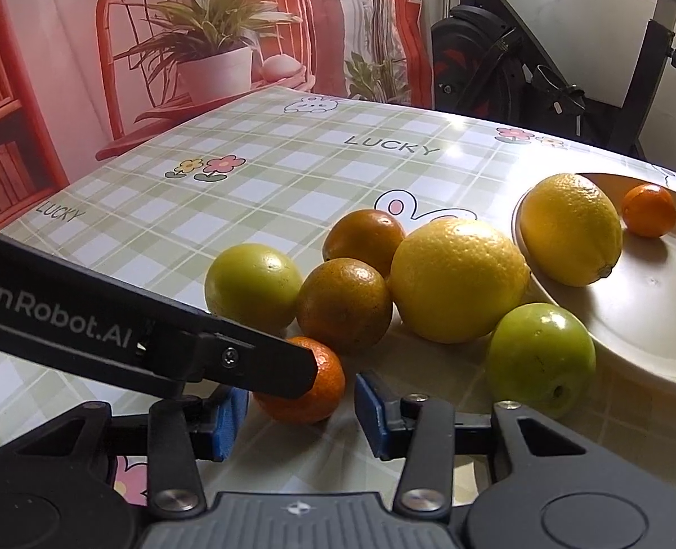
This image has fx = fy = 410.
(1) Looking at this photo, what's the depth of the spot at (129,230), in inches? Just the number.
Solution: 11.9
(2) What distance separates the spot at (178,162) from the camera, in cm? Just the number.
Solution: 39.8
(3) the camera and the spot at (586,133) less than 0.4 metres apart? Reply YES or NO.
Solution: NO
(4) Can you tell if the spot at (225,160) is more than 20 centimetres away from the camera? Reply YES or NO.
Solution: YES
